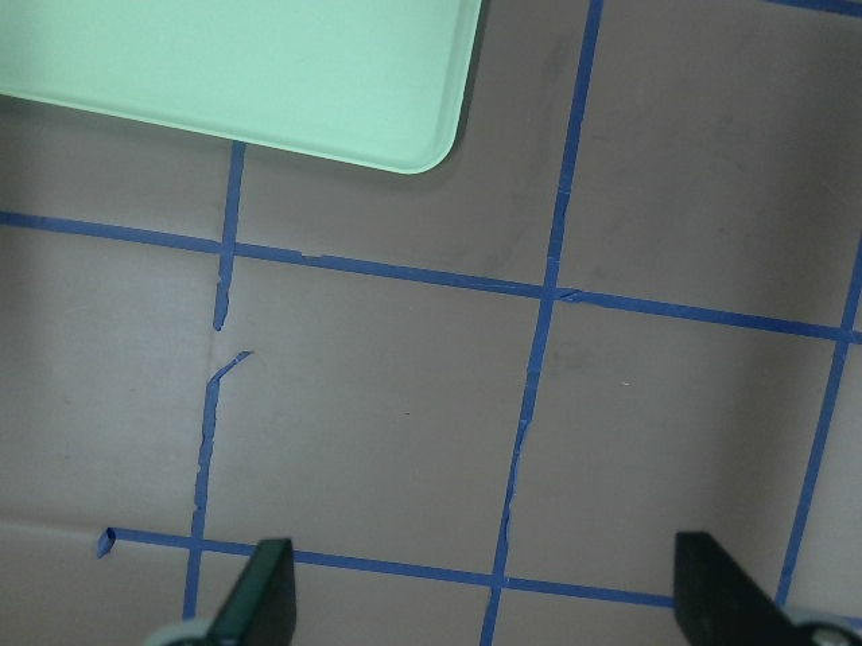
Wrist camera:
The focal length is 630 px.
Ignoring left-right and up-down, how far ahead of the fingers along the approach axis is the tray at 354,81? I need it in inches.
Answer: 12
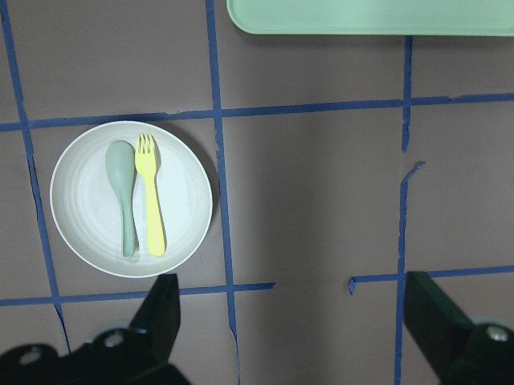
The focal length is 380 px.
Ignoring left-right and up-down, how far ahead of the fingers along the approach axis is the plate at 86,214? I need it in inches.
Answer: 12
